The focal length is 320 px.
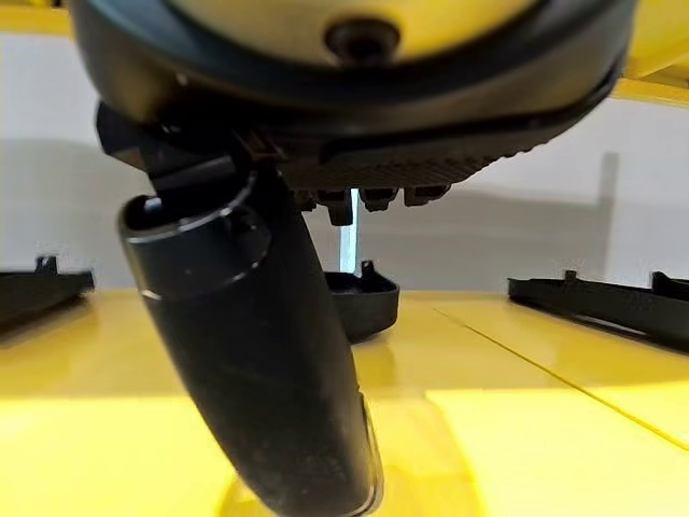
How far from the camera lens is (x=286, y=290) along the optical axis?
59 mm

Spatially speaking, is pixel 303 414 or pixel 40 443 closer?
pixel 303 414

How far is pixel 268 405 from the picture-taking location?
2.56 inches

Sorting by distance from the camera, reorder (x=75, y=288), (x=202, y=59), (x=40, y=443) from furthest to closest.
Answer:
(x=75, y=288) > (x=40, y=443) > (x=202, y=59)

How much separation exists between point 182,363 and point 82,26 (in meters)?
0.05

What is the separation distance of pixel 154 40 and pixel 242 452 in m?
0.07

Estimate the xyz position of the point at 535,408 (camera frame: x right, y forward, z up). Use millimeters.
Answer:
(109, 186, -79)

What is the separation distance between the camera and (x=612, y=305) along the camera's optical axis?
0.34 m

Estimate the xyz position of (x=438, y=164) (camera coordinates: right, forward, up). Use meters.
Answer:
(0.019, 0.066, 0.021)

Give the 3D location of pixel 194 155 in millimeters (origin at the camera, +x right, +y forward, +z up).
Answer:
(-25, 53, 19)

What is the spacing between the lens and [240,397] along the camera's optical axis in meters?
0.06

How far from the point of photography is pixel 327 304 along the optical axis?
0.07m

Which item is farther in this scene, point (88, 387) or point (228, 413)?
point (88, 387)

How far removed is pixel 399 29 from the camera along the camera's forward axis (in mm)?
41

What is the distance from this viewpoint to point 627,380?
222 millimetres

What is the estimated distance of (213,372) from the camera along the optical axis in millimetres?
61

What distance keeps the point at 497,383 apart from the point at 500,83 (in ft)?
0.70

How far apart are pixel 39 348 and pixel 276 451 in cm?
29.4

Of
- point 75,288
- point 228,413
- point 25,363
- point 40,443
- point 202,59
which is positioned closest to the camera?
point 202,59

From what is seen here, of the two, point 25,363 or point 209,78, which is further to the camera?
point 25,363

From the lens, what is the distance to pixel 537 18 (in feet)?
0.13

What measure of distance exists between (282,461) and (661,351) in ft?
1.17

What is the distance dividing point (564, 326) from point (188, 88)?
1.384 ft
